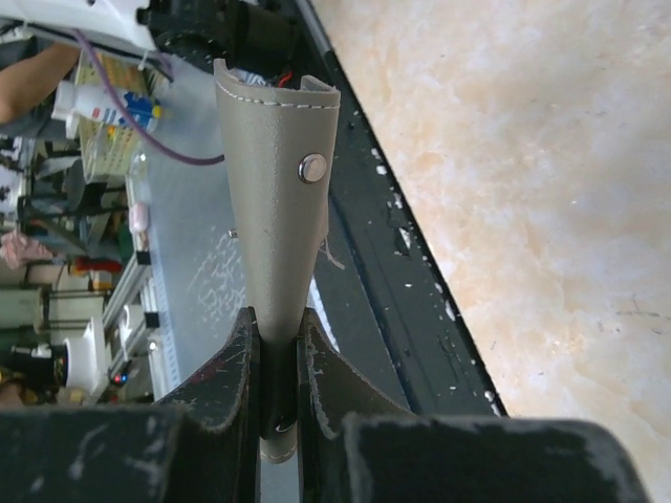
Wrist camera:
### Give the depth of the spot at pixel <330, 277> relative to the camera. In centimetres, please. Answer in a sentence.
The depth of the spot at pixel <330, 277> is 40.6 cm.

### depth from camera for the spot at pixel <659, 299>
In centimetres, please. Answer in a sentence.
Relative to the camera, the spot at pixel <659, 299> sits at a depth of 22.7 cm.

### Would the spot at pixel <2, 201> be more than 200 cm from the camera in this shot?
Yes.

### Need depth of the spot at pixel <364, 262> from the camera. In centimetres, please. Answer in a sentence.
Along the camera's viewing axis, the spot at pixel <364, 262> is 37.8 cm out.

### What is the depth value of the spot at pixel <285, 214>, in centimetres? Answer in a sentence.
Judging by eye, the spot at pixel <285, 214> is 10.0 cm from the camera.

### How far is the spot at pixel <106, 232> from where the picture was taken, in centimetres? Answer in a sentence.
In camera coordinates, the spot at pixel <106, 232> has a depth of 318.9 cm.

